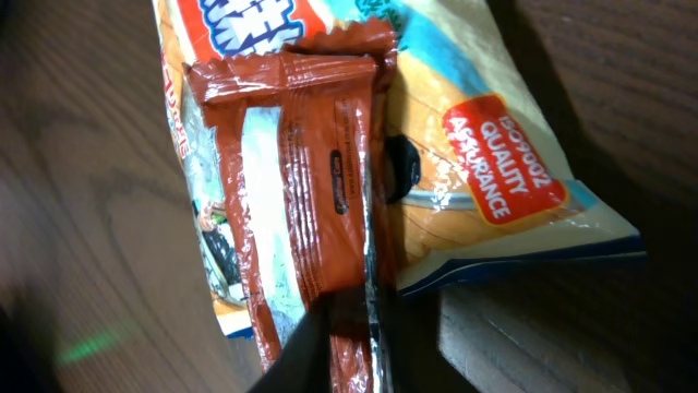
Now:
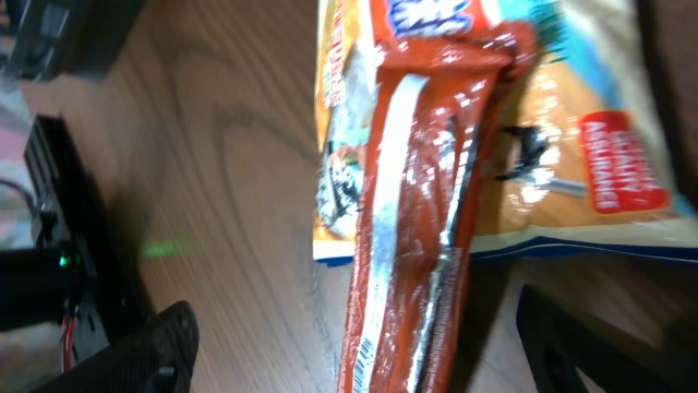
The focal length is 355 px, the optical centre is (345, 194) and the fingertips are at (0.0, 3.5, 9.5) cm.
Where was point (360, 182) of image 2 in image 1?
[231, 243]
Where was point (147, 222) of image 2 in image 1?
[54, 324]
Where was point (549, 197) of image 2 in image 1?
[438, 215]
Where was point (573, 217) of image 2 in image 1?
[471, 234]
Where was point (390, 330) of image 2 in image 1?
out of view
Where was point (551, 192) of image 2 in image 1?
[439, 210]
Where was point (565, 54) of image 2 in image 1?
[406, 40]
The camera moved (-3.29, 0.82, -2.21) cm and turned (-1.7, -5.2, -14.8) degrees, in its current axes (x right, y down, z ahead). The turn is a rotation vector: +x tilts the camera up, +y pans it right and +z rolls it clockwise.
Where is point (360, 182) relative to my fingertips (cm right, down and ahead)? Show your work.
Match in image 1: (231, 243)
Lens distortion: small
Without the rotation = (231, 243) rotated by (1.7, 5.2, 14.8) degrees = (258, 206)
Disparity in x = 258 − 360 = -102 px
Pixels from centre = 258 − 345 = -87 px
Depth = (focal length × move right − pixels from centre × move ahead) / disparity = (355 × (-3.29) − (-87) × (-2.21)) / (-102) = (-1167.95 − 192.27) / (-102) = -1360.22 / (-102) = 13.3 cm
Right of the camera = (x − centre x) × depth / focal length = (360 − 345) × 13.3 / 355 = 0.6 cm
Down from the camera = (y − centre y) × depth / focal length = (182 − 194) × 13.3 / 355 = -0.4 cm
Offset = (right, down, depth) − fingertips = (0.6, -0.4, 13.3) − (0.0, 3.5, 9.5) = (0.6, -3.9, 3.8) cm
Would closing now pinch that exact spot? no
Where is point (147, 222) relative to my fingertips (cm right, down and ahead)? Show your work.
Match in image 1: (54, 324)
Lens distortion: small
Without the rotation = (54, 324) rotated by (1.7, 5.2, 14.8) degrees = (86, 235)
Disparity in x = 86 − 147 = -61 px
Pixels from centre = 86 − 345 = -259 px
Depth = (focal length × move right − pixels from centre × move ahead) / disparity = (355 × (-3.29) − (-259) × (-2.21)) / (-61) = (-1167.95 − 572.39) / (-61) = -1740.34 / (-61) = 28.5 cm
Right of the camera = (x − centre x) × depth / focal length = (147 − 345) × 28.5 / 355 = -15.9 cm
Down from the camera = (y − centre y) × depth / focal length = (222 − 194) × 28.5 / 355 = 2.2 cm
Offset = (right, down, depth) − fingertips = (-15.9, 2.2, 28.5) − (0.0, 3.5, 9.5) = (-15.9, -1.3, 19.0) cm
Would closing now pinch that exact spot? no
